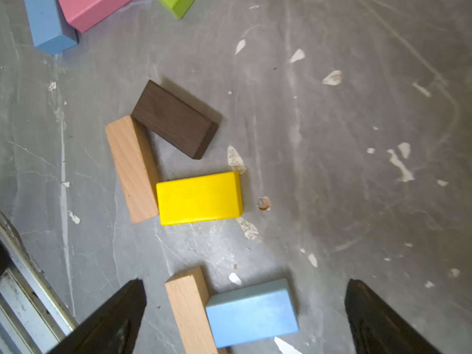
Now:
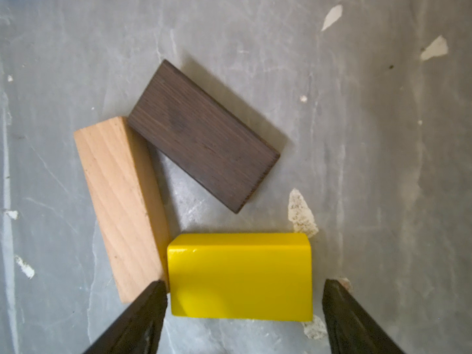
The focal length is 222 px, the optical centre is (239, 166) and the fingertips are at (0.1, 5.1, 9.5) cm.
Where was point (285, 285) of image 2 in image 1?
[222, 196]
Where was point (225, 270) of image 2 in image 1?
[189, 192]
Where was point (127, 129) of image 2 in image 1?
[133, 120]
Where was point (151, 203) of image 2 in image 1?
[147, 162]
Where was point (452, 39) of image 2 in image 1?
[306, 49]
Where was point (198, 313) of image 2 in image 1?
[175, 221]
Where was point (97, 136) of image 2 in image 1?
[117, 126]
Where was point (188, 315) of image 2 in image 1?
[170, 223]
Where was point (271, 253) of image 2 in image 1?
[213, 179]
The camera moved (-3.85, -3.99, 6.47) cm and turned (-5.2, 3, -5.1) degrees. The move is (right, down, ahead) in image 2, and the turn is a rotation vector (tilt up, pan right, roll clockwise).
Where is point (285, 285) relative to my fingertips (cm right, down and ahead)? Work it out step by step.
Match in image 1: (222, 196)
Lens distortion: small
Without the rotation = (222, 196) rotated by (5.2, -3, 5.1) degrees = (209, 174)
Disparity in y = 174 - 285 = -111 px
Pixels from centre = 174 - 166 = 8 px
Depth = (focal length * move down - pixels from centre * move ahead) / disparity = (222 * (-3.99) - 8 * 6.47) / (-111) = (-885.78 - 51.76) / (-111) = -937.54 / (-111) = 8.4 cm
Right of the camera ≈ 1.7 cm
Down from the camera ≈ 4.2 cm
Offset = (right, down, depth) - fingertips = (1.7, 4.2, 8.4) - (0.1, 5.1, 9.5) = (1.6, -0.9, -1.1) cm
Between the fingers? maybe
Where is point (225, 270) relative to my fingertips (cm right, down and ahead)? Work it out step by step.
Match in image 1: (189, 192)
Lens distortion: small
Without the rotation = (189, 192) rotated by (5.2, -3, 5.1) degrees = (176, 167)
Disparity in y = 167 - 270 = -103 px
Pixels from centre = 167 - 166 = 1 px
Depth = (focal length * move down - pixels from centre * move ahead) / disparity = (222 * (-3.99) - 1 * 6.47) / (-103) = (-885.78 - 6.47) / (-103) = -892.25 / (-103) = 8.7 cm
Right of the camera ≈ -0.6 cm
Down from the camera ≈ 3.8 cm
Offset = (right, down, depth) - fingertips = (-0.6, 3.8, 8.7) - (0.1, 5.1, 9.5) = (-0.7, -1.3, -0.8) cm
Between the fingers? maybe
